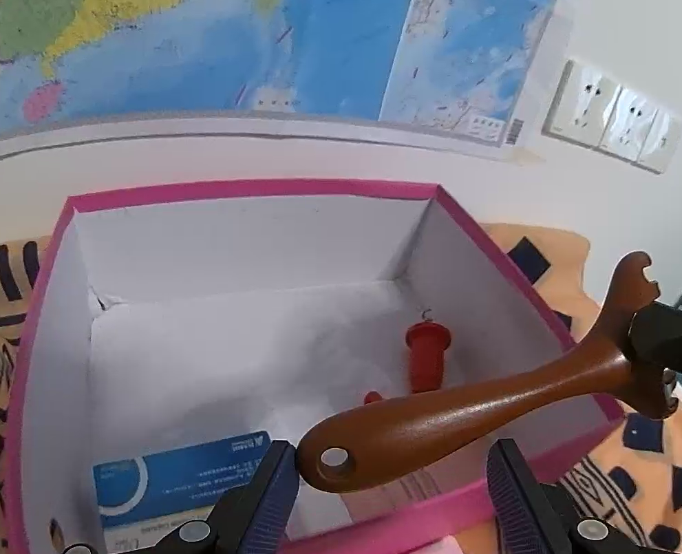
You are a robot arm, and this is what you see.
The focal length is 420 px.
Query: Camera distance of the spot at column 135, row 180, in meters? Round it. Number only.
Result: 0.31
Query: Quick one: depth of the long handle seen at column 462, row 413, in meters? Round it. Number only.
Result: 0.12
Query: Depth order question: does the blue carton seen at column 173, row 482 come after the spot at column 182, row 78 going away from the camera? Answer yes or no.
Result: No.
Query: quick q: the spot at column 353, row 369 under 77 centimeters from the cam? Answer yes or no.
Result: Yes.
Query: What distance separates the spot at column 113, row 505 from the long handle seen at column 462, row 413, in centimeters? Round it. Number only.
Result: 18
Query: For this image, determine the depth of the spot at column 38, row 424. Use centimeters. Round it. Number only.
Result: 15
